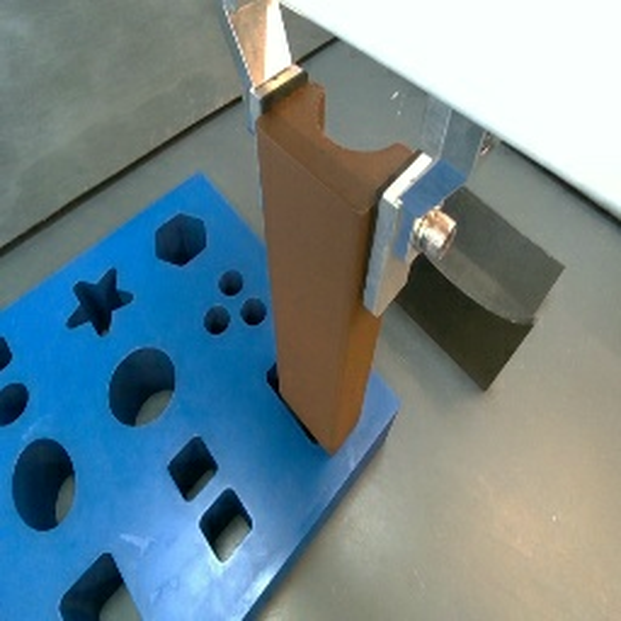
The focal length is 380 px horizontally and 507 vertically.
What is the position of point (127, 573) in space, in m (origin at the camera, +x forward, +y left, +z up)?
(0.199, 0.093, -0.103)

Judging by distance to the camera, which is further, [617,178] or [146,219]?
[146,219]

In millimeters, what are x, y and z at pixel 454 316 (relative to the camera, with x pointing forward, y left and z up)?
(294, -117, -2)

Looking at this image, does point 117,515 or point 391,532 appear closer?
point 117,515

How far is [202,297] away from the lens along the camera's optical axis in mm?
277

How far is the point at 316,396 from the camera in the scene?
0.649 feet

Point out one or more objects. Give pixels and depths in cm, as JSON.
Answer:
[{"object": "blue board", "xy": [98, 389], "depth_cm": 24.3}]

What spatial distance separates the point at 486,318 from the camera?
271 millimetres

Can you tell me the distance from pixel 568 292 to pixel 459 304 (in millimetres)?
148

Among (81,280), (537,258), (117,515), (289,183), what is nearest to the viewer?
(289,183)

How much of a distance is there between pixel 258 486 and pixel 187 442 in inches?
1.89

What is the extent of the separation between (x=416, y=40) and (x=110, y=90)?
38.2 centimetres

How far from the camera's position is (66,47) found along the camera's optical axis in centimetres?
33.1

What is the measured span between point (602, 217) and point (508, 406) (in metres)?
0.223

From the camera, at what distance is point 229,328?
266mm

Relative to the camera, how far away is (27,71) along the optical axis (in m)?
0.318

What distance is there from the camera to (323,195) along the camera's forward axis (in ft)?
0.390

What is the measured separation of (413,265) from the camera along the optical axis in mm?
305
